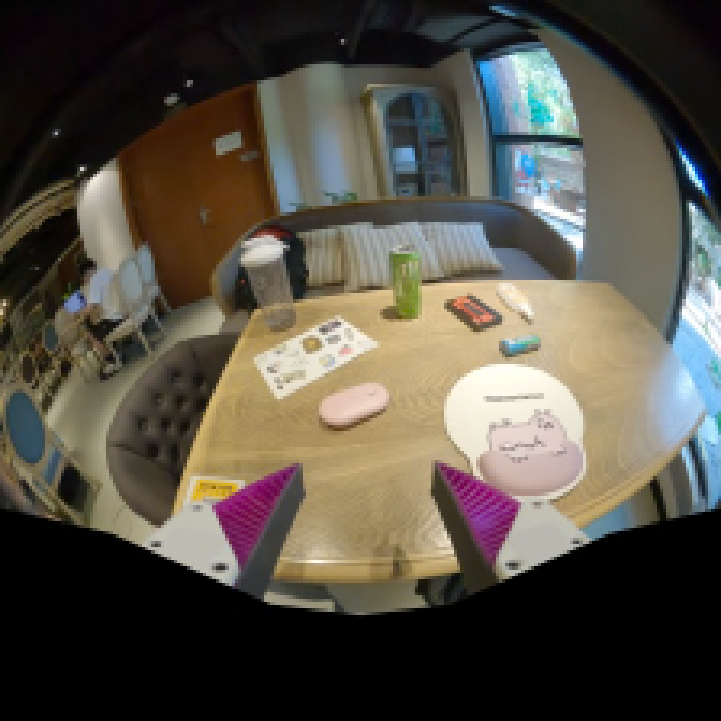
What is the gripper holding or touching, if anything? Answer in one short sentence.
The gripper is not holding anything.

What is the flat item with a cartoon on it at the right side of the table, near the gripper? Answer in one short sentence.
It is a mouse pad with a wrist rest.

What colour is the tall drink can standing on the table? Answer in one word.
Green

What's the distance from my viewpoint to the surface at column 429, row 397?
41.5 cm.

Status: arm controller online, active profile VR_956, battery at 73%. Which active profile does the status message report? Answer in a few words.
Profile VR_956

